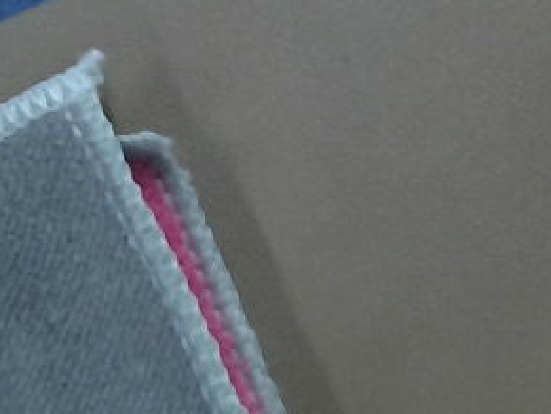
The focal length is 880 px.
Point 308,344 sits 6.4in from the camera.
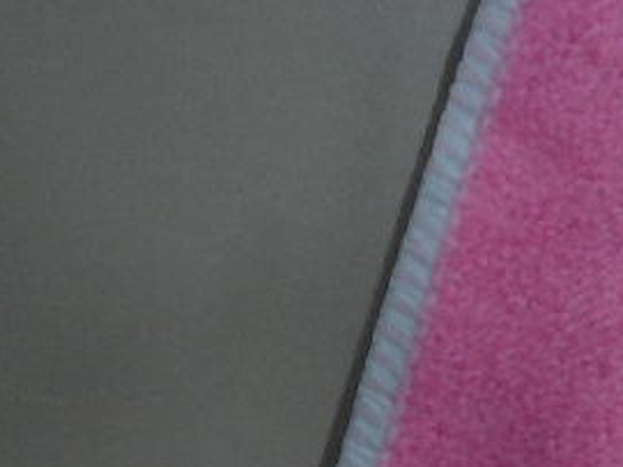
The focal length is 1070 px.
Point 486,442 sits 6.6in from the camera.
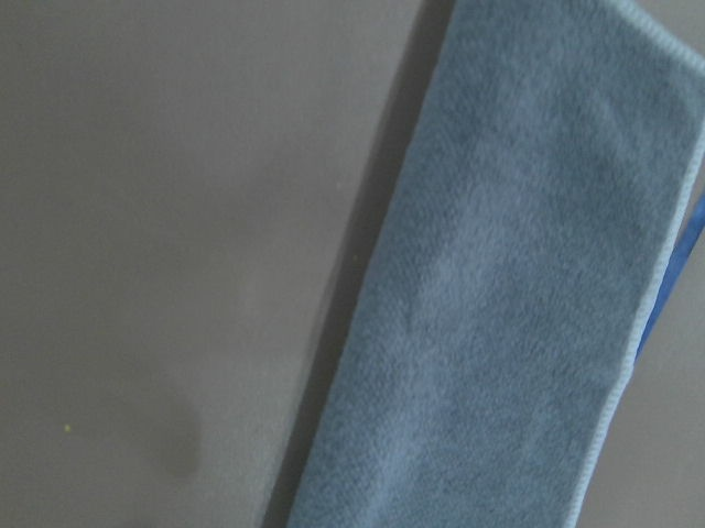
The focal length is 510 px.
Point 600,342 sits 7.9in from the camera.
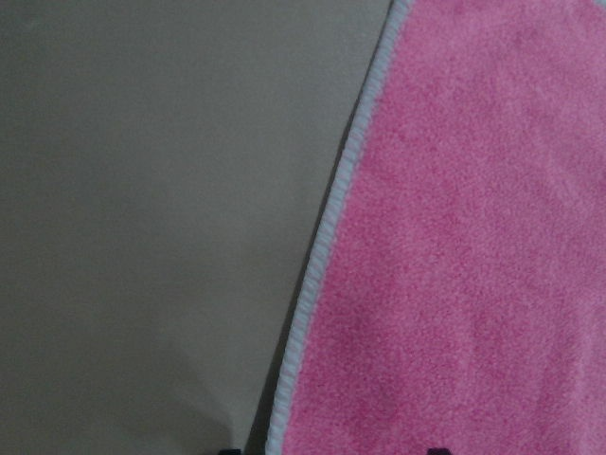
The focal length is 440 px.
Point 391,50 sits 6.8in from the camera.
